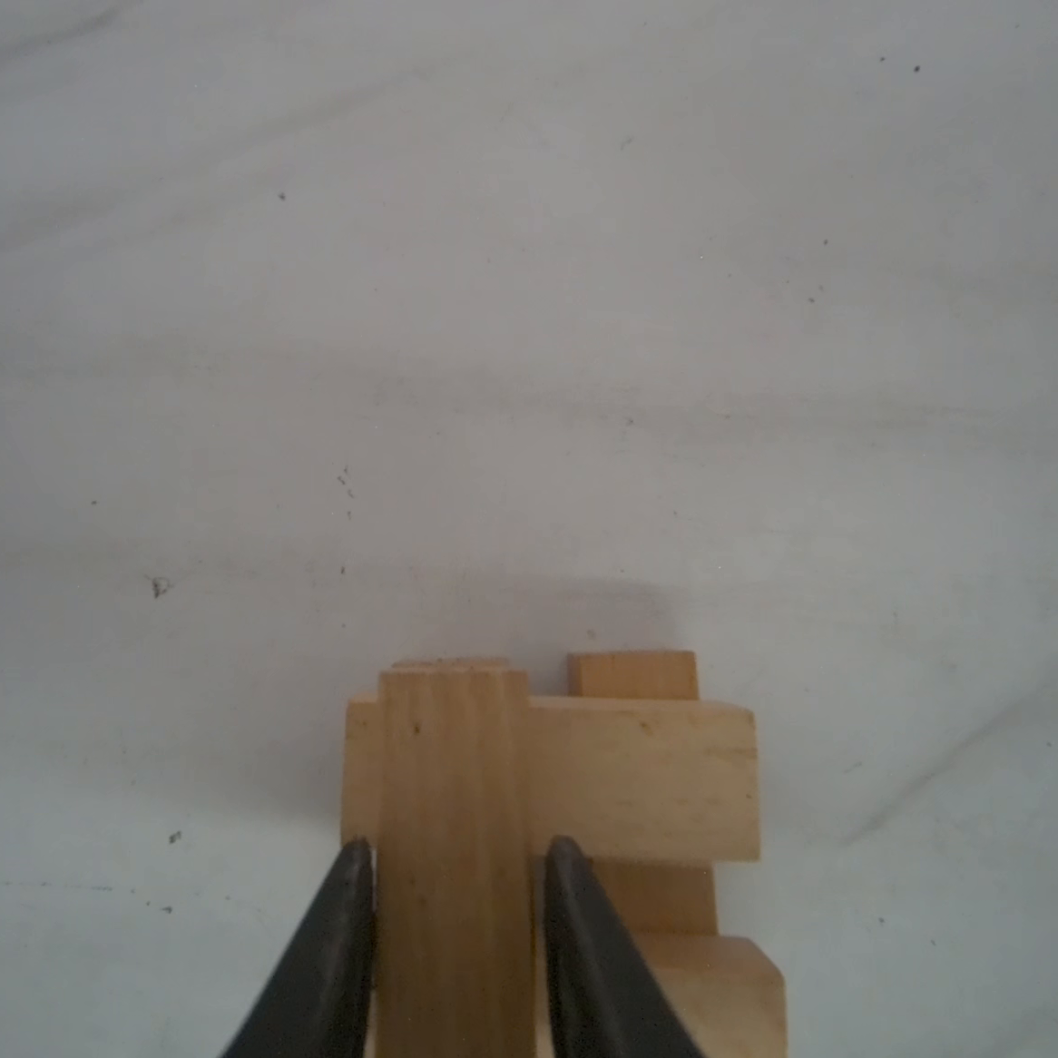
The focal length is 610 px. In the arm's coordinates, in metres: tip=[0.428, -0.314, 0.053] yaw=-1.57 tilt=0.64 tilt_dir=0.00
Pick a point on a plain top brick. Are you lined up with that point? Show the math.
Plain top brick: pixel (453, 753)
Going straight down, the gripper lands at: (456, 879)
Offset right in the image ≈ -0.001 m
Offset up in the image ≈ 0.018 m
Image right, in the arm's axes = (cos(yaw), sin(yaw)) = (cos(-1.57), sin(-1.57)) = (0.001, -1.000)
Image up, in the arm's axes = (-sin(yaw), cos(yaw)) = (1.000, 0.001)
Move = offset right × image right + offset up × image up = -0.001 × (0.001, -1.000) + 0.018 × (1.000, 0.001) = (0.018, 0.001) m
Target = tip + move = (0.428, -0.314) + (0.018, 0.001) = (0.446, -0.313) m
Length of the move = √(0.018² + 0.001²) = 0.018 m
Lined up (within 0.02 m)? 0.018 < 0.02, so yes
